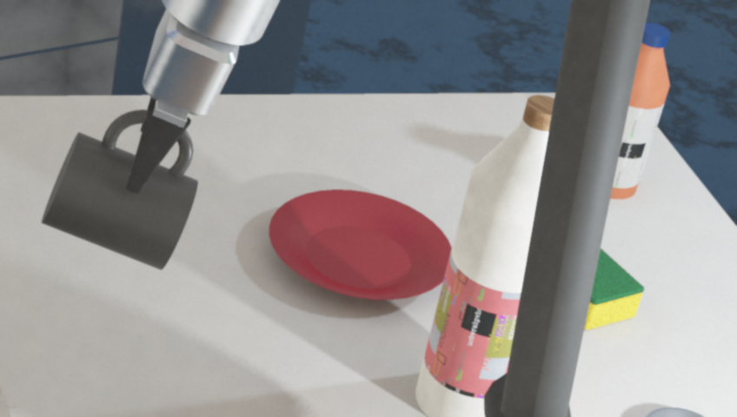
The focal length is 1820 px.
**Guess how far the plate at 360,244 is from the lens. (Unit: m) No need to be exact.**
approximately 1.8 m

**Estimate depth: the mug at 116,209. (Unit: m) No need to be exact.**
approximately 1.3 m

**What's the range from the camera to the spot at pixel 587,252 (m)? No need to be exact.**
approximately 1.3 m

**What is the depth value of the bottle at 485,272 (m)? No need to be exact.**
approximately 1.5 m

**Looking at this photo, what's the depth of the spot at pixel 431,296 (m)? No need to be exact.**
approximately 1.7 m

